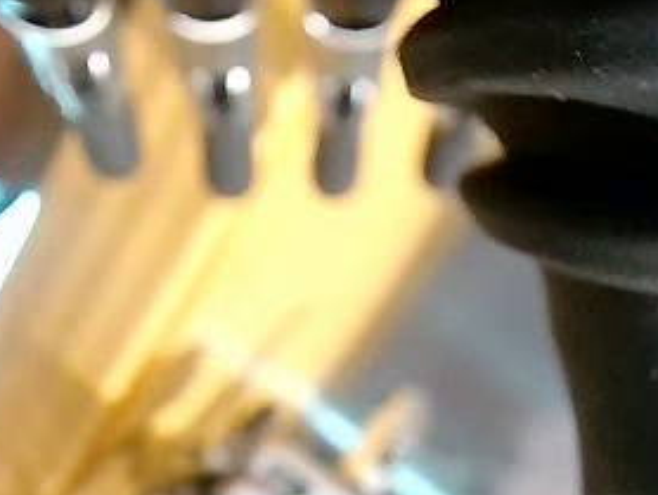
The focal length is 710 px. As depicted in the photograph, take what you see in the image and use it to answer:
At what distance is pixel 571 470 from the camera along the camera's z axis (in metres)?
0.905

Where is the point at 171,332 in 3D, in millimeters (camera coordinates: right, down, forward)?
(-43, 23, 191)

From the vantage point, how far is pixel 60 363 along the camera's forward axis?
0.192 meters

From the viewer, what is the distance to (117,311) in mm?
188

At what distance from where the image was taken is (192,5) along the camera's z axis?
0.104 metres

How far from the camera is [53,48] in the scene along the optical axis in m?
0.119

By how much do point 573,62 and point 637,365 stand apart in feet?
0.102

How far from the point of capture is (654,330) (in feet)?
0.225

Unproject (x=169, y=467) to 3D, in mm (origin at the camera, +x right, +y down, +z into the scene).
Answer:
(-53, 74, 231)

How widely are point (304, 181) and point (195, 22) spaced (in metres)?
0.135

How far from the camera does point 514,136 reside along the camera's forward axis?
7.4cm

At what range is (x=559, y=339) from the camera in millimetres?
84

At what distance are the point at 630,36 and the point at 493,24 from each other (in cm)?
1.3

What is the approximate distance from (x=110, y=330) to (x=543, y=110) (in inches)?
5.83

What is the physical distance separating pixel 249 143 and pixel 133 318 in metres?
0.074

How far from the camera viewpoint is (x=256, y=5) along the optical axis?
0.108 m

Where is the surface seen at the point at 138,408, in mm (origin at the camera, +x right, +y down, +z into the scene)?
(-56, 47, 203)
